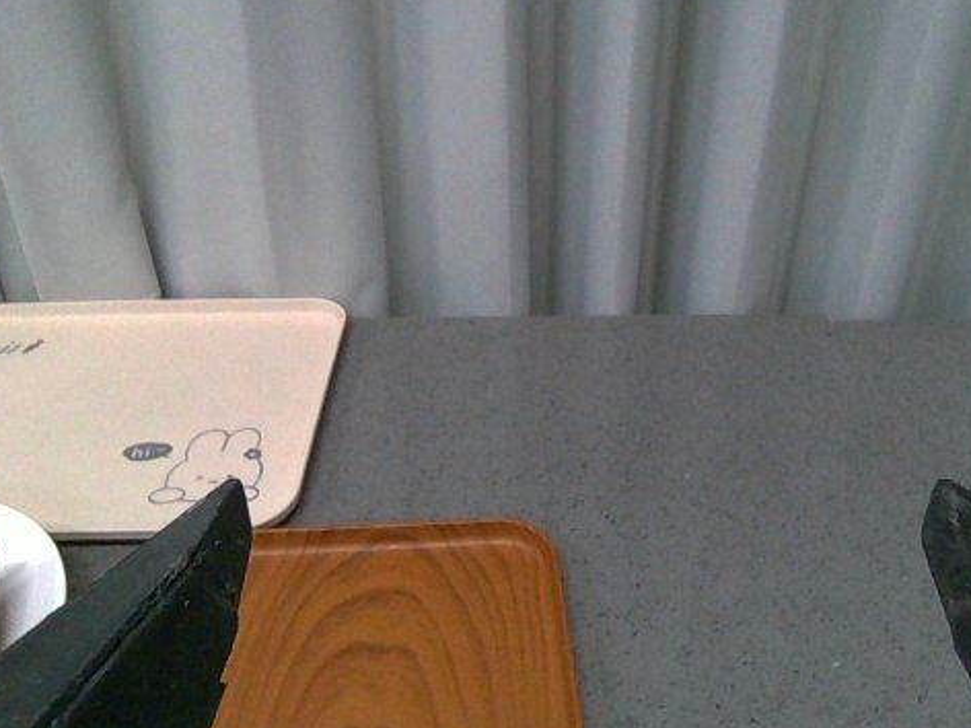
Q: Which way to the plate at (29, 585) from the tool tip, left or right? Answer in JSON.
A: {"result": "left"}
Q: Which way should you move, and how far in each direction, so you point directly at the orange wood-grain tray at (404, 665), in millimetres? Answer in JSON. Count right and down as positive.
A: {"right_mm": -57, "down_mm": 282}
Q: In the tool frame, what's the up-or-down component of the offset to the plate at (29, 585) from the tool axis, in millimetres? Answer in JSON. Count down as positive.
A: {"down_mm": 263}
